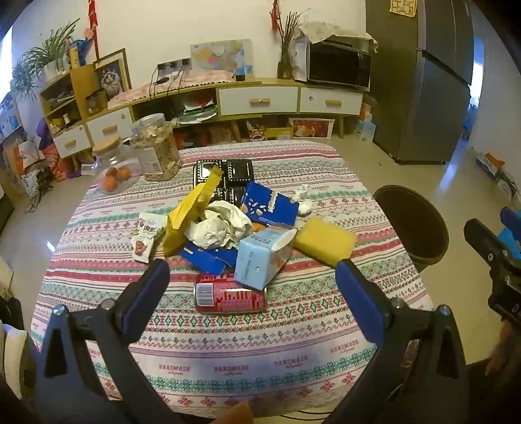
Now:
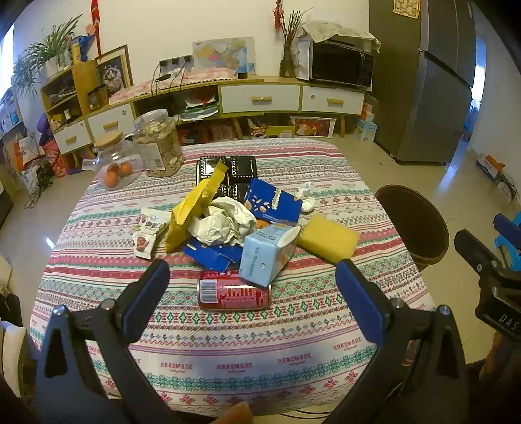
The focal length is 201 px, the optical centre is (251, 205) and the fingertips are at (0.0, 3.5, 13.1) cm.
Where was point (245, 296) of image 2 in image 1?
[241, 299]
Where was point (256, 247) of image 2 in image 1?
[250, 251]
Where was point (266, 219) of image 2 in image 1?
[263, 222]
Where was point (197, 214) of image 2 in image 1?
[193, 218]
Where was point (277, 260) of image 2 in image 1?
[272, 263]
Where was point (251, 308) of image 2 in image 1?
[248, 310]
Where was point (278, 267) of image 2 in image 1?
[274, 270]
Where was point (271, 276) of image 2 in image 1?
[266, 280]
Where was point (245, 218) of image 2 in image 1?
[241, 221]
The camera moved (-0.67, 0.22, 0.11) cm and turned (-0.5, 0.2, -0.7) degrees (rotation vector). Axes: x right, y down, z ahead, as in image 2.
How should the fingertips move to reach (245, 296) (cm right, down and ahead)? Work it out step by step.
Match in image 1: (241, 299)
Lens distortion: small
With the camera's turn undone = (241, 299) rotated by (0.5, -0.2, 0.7) degrees = (239, 297)
Shift in x = 239 - 245 = -6 px, too small to triangulate
Depth by eye: about 21.0 cm
Right of the camera: about -0.7 cm
Down from the camera: about 10.3 cm
Offset = (right, down, depth) - fingertips = (-0.7, 10.3, 21.0) - (0.0, 3.5, 13.1) = (-0.7, 6.8, 7.9) cm
Between the fingers? no
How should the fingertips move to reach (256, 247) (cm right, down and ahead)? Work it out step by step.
Match in image 1: (250, 251)
Lens distortion: small
With the camera's turn undone = (250, 251) rotated by (0.5, -0.2, 0.7) degrees = (249, 249)
Shift in x = 249 - 256 = -7 px, too small to triangulate
Depth by eye: about 19.3 cm
Right of the camera = (x - centre x) * depth / focal length = (256 - 251) * 19.3 / 201 = 0.5 cm
Down from the camera = (y - centre y) * depth / focal length = (247 - 205) * 19.3 / 201 = 4.0 cm
Offset = (right, down, depth) - fingertips = (0.5, 4.0, 19.3) - (0.0, 3.5, 13.1) = (0.5, 0.5, 6.2) cm
Between the fingers? no
